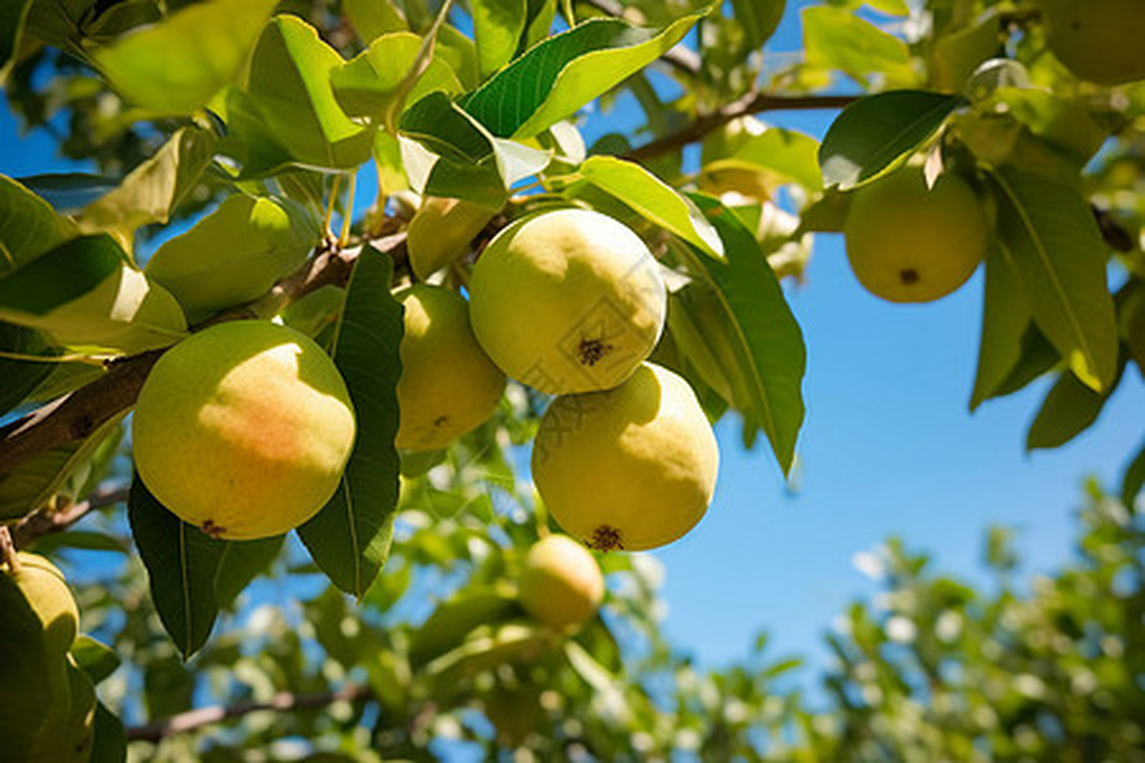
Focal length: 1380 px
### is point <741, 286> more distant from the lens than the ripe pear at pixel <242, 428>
yep

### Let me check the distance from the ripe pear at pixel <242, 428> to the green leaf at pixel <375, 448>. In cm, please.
6.6 centimetres

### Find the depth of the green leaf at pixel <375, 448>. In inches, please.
18.5 inches

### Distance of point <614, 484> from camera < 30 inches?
yep

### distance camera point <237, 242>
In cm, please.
45.6 centimetres

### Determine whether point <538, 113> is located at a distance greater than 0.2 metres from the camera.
yep

